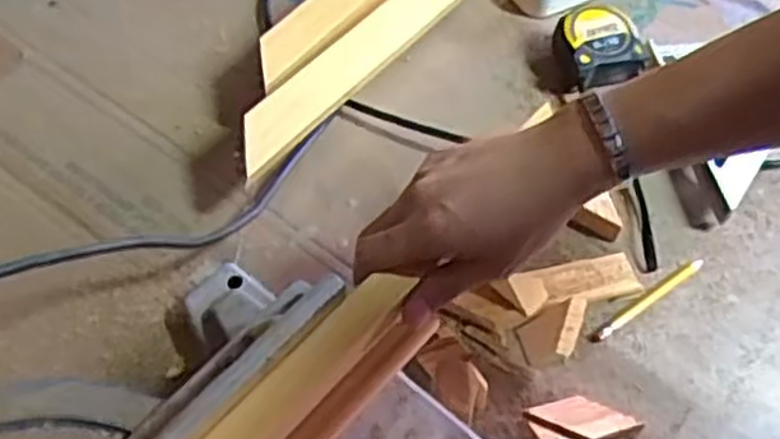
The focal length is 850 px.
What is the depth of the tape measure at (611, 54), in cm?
72.0
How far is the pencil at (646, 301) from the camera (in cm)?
61.2
